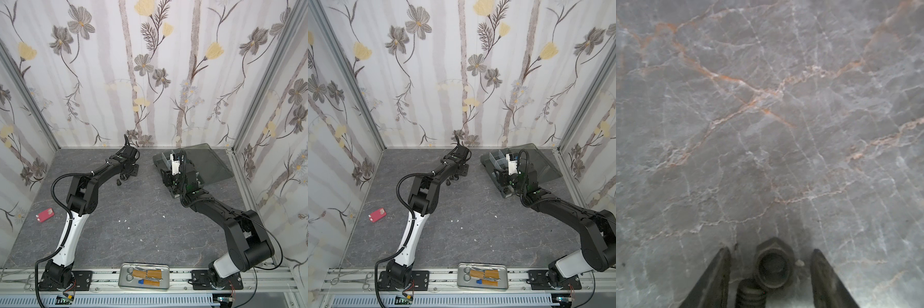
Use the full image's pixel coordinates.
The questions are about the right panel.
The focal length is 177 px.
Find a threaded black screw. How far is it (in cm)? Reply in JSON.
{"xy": [750, 298], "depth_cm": 8.6}
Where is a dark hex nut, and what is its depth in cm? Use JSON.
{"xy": [774, 266], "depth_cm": 9.4}
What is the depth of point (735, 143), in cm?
10.6
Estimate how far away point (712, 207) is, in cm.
10.4
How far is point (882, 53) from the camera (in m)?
0.107
